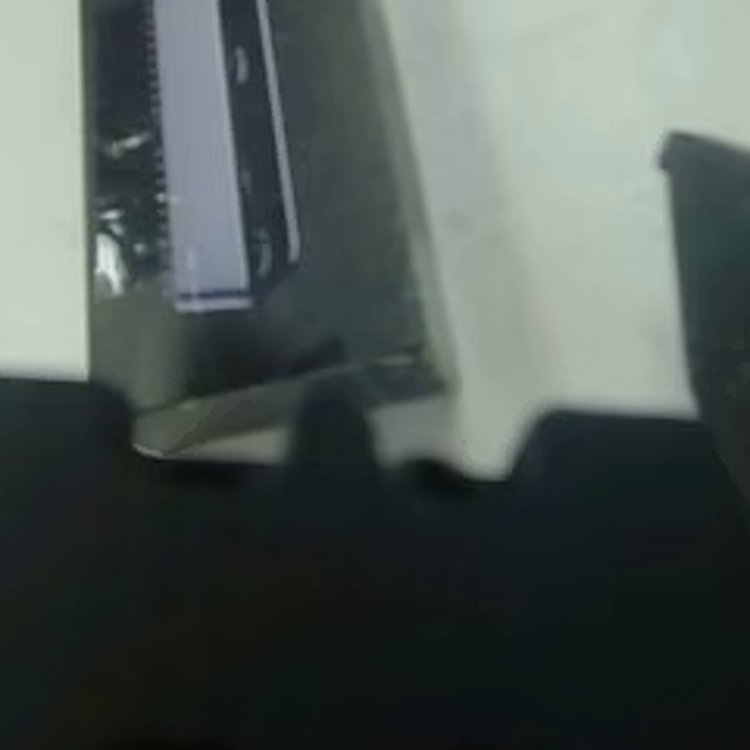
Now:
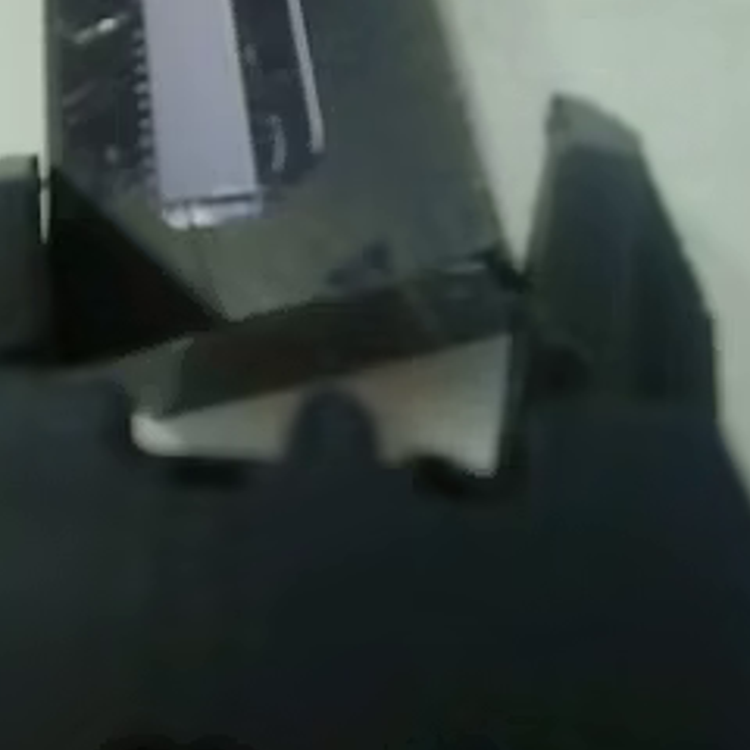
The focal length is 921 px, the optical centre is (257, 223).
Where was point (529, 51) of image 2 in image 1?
[467, 96]
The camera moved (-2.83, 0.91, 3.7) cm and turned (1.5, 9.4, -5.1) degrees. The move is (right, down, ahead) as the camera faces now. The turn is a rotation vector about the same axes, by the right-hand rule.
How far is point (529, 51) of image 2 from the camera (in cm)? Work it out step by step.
Match in image 1: (467, 96)
Lens distortion: small
With the camera's turn undone = (467, 96) rotated by (-1.5, -9.4, 5.1) degrees = (321, 135)
Shift in x = 321 - 529 = -208 px
Pixels from centre = 321 - 257 = 64 px
Depth = (focal length * move right - pixels from centre * move ahead) / shift = (921 * (-2.83) - 64 * 3.7) / (-208) = (-2606.43 - 236.8) / (-208) = -2843.23 / (-208) = 13.7 cm
